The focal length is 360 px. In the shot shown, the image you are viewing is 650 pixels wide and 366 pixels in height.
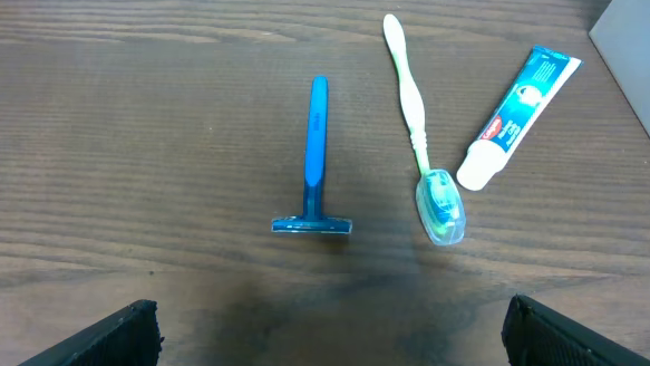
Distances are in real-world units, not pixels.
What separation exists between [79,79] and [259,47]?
0.435 ft

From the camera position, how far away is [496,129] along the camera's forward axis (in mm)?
209

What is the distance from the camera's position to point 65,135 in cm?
23.6

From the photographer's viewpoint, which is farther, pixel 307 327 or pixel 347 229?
pixel 347 229

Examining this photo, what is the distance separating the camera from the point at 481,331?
171mm

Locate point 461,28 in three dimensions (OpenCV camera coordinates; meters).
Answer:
(0.107, -0.121, 0.285)

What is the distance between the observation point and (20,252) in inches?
7.67

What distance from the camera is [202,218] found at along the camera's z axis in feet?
0.669

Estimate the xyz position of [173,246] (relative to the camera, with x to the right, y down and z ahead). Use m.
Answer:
(-0.083, 0.034, 0.196)

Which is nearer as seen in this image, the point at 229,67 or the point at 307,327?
the point at 307,327

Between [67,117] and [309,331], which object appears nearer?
[309,331]

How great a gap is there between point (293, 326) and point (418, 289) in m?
0.065

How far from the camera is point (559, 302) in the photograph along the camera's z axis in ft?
0.583

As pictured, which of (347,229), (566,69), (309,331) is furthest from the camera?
(566,69)

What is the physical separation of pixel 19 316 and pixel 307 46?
9.49 inches

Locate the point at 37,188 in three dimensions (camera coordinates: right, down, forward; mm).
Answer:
(-174, 3, 216)

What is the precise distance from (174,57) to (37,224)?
146 millimetres

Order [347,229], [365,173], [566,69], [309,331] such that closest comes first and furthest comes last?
[309,331] < [347,229] < [365,173] < [566,69]

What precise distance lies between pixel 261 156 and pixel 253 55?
0.093 m

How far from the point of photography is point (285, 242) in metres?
0.196

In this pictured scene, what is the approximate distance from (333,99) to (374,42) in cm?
6.6

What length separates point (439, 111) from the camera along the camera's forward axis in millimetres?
242

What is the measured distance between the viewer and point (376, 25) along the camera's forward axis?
288 mm
